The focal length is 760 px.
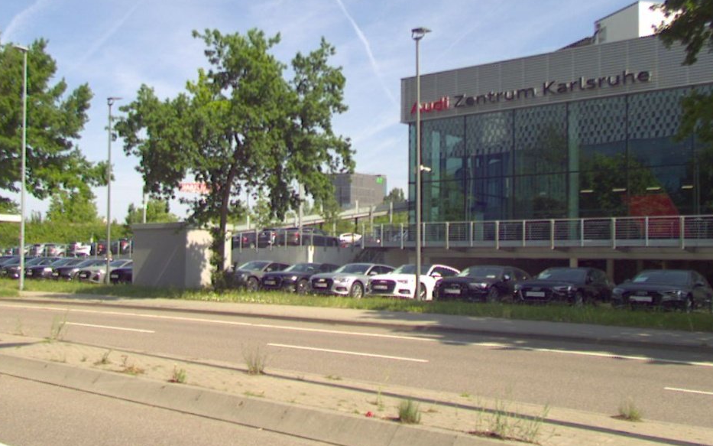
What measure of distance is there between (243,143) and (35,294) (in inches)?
431

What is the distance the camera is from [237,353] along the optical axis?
1096 cm

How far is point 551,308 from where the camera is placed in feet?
61.8

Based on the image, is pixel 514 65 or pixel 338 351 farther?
pixel 514 65

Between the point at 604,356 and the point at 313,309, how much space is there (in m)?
10.4

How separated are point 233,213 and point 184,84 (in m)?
5.18

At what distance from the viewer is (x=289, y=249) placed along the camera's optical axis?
4799 centimetres

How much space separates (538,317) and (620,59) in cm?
2241

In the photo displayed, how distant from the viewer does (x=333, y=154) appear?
25.4 metres

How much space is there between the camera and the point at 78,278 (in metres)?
35.4

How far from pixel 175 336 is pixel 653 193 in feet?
150

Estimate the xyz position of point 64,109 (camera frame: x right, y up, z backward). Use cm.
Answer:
(-1565, 591, -3943)

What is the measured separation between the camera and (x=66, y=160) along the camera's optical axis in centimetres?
4169

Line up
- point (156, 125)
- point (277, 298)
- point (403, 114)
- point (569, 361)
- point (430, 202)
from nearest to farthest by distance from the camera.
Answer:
1. point (569, 361)
2. point (156, 125)
3. point (277, 298)
4. point (403, 114)
5. point (430, 202)

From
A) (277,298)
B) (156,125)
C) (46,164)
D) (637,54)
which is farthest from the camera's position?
(46,164)

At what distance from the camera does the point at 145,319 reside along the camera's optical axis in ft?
60.6

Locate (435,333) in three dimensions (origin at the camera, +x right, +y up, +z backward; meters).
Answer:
(1.62, -2.24, -16.17)

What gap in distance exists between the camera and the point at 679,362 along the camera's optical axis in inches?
468

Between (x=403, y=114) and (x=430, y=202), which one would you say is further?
(x=430, y=202)

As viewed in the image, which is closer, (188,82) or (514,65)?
(188,82)

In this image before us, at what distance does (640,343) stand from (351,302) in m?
9.04

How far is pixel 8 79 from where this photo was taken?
119 ft

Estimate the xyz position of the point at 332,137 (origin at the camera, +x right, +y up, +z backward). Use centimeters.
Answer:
(-84, 280, -2580)
